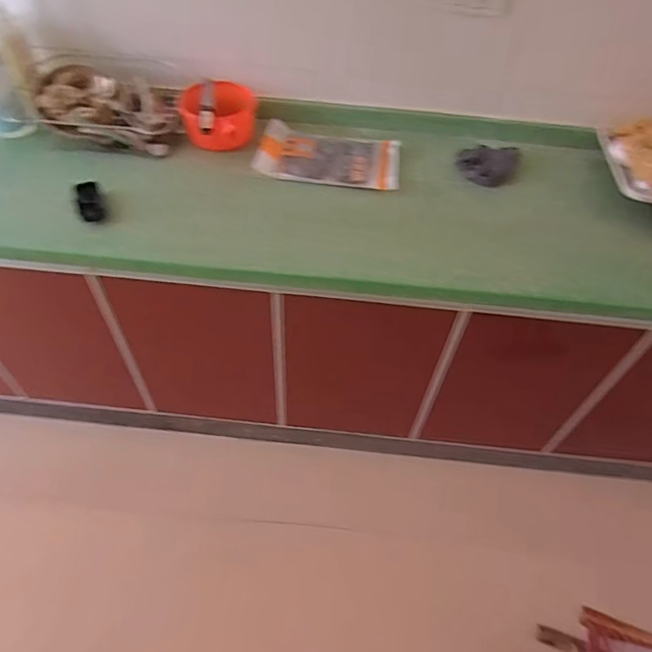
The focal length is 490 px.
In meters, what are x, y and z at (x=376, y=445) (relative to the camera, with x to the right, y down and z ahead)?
(0.152, 0.360, 1.473)

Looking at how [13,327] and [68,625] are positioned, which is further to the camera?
[68,625]

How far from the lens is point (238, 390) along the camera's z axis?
51.63 inches

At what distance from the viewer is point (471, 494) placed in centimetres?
132.9

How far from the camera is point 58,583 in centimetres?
196.4

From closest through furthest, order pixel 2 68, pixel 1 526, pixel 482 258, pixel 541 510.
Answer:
pixel 482 258 → pixel 2 68 → pixel 541 510 → pixel 1 526

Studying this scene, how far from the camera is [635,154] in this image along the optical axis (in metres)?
1.076

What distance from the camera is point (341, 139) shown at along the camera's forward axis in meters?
1.164

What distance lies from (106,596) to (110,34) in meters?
2.005

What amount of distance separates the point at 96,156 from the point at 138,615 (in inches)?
69.12

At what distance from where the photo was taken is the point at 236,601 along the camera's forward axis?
1843 mm

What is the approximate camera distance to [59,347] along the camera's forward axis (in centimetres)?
135.1

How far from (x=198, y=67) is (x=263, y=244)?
561 millimetres

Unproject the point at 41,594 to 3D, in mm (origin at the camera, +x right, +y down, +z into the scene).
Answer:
(-1149, 1084, 1973)

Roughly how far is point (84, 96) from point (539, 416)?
138.2 centimetres

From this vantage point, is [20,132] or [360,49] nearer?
[20,132]

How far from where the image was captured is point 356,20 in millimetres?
1213

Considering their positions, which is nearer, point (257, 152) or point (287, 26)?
point (257, 152)

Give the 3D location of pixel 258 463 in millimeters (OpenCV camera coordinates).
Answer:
(-257, 522, 1861)

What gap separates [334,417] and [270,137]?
0.814m

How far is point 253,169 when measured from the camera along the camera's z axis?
1.064 metres

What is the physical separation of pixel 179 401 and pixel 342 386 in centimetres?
47.1

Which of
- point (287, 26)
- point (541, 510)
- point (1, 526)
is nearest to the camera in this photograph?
point (287, 26)
